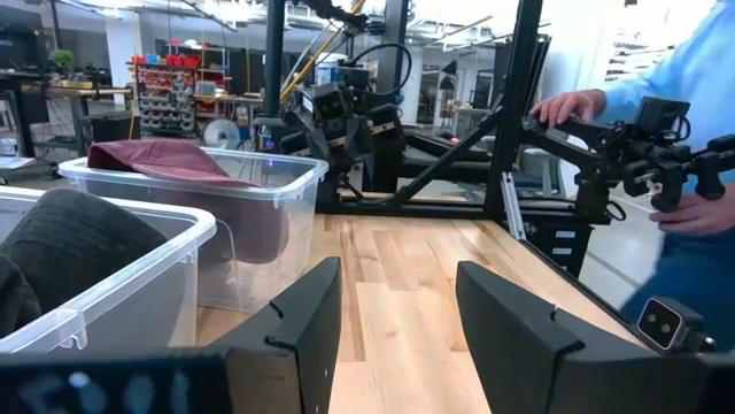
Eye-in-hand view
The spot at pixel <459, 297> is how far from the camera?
103 mm
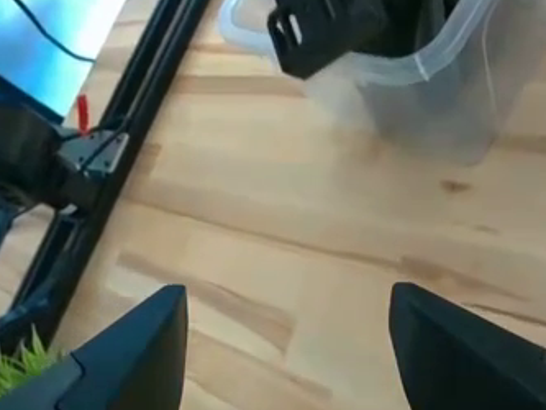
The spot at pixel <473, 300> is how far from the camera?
368 mm
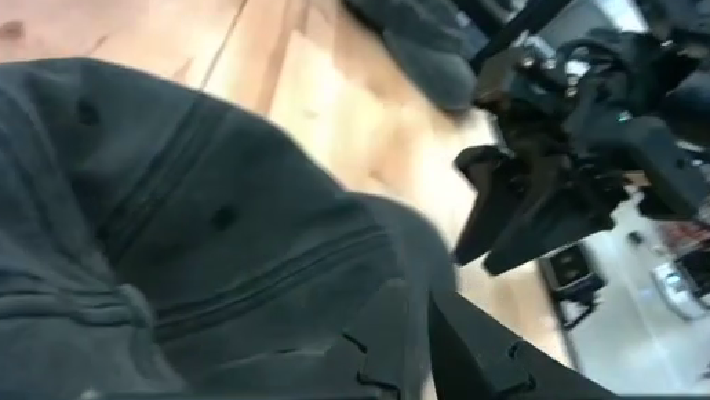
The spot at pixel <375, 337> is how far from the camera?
73 mm
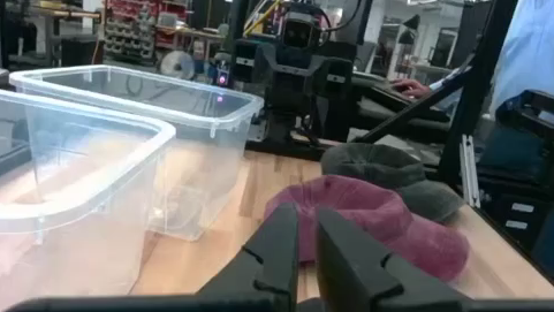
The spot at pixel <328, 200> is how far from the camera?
486 mm
